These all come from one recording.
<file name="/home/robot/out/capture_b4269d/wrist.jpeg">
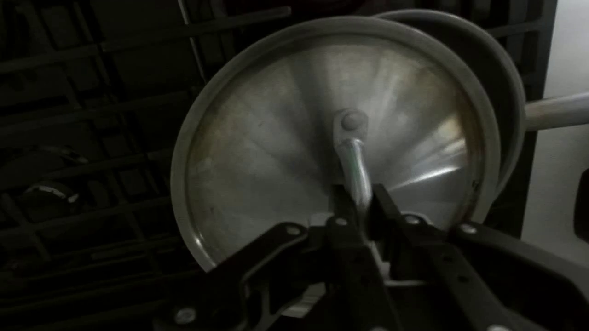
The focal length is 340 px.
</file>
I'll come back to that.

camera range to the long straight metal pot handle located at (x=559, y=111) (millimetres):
241
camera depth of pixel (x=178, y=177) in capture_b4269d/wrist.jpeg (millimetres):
186
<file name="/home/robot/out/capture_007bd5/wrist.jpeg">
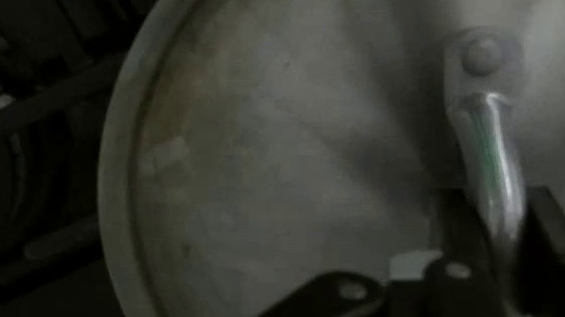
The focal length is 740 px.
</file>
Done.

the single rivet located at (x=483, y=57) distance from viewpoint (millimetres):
167
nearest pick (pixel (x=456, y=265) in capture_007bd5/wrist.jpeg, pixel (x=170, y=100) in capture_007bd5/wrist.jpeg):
pixel (x=456, y=265) in capture_007bd5/wrist.jpeg
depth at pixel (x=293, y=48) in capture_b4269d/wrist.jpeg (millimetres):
173
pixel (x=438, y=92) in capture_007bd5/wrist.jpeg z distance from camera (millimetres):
175
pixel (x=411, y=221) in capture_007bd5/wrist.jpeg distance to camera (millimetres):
180
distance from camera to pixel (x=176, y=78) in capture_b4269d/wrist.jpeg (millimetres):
323
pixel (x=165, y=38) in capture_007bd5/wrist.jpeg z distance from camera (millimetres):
183
